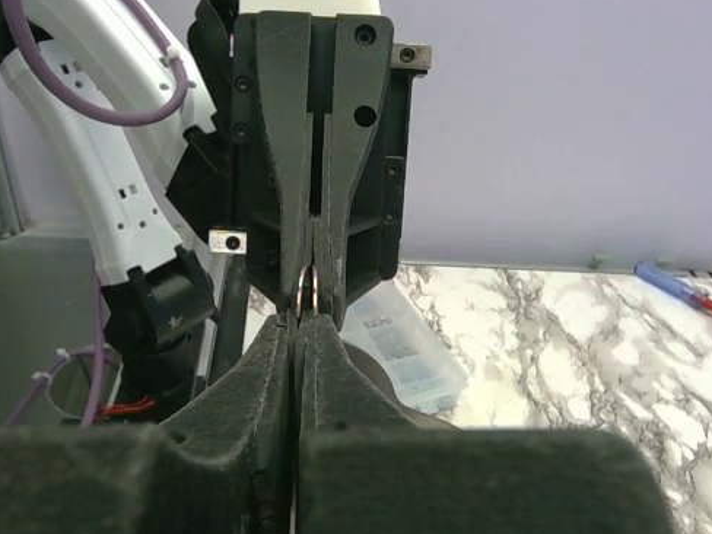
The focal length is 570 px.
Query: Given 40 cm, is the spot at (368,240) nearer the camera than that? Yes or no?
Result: yes
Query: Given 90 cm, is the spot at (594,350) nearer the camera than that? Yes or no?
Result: yes
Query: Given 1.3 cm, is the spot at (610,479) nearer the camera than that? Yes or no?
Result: no
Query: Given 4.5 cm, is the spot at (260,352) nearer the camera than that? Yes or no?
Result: no
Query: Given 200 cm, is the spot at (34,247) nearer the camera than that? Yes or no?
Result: yes
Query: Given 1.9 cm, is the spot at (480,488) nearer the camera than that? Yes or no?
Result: no
